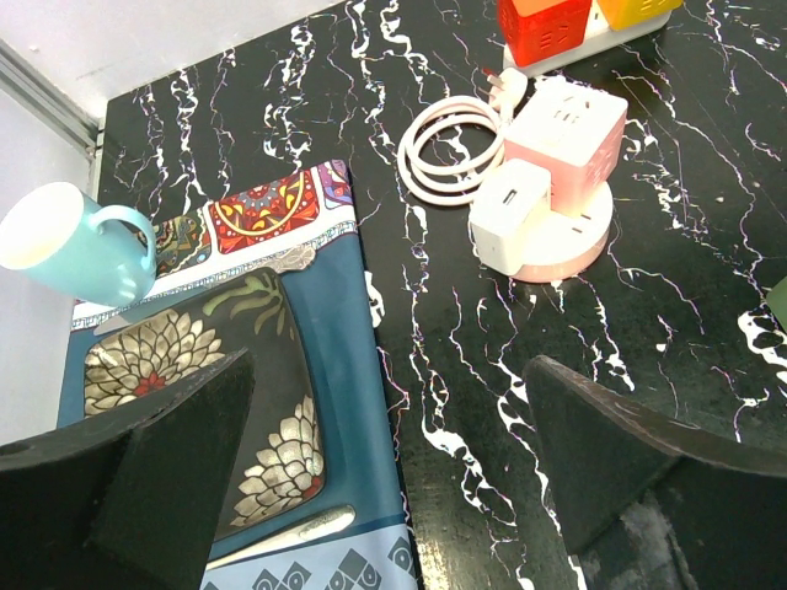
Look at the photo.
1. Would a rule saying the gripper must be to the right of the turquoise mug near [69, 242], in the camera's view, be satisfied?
Yes.
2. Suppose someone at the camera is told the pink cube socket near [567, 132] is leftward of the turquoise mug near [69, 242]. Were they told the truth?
No.
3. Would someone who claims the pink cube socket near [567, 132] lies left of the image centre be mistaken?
Yes.
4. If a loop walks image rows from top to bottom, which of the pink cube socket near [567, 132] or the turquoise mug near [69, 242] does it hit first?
The pink cube socket.
